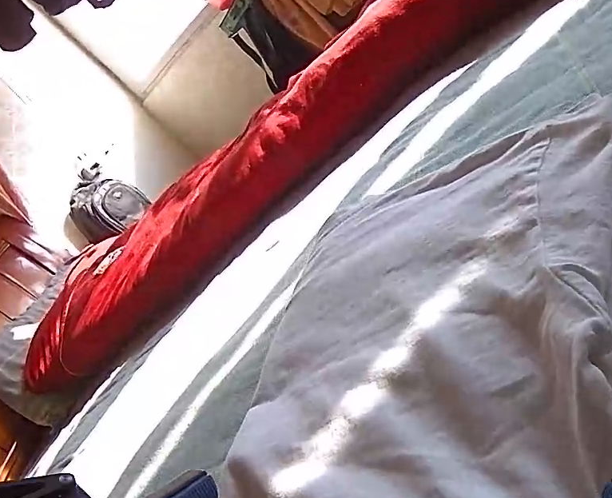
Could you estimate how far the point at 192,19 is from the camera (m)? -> 2.557 m or so.
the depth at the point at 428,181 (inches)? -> Somewhere near 14.6 in.
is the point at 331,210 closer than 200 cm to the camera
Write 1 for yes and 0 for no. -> 1
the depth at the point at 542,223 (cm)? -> 23.8 cm.
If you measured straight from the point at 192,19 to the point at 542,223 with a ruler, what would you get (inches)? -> It's about 103.1 in.
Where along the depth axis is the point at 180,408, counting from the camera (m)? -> It's roughly 0.541 m from the lens.
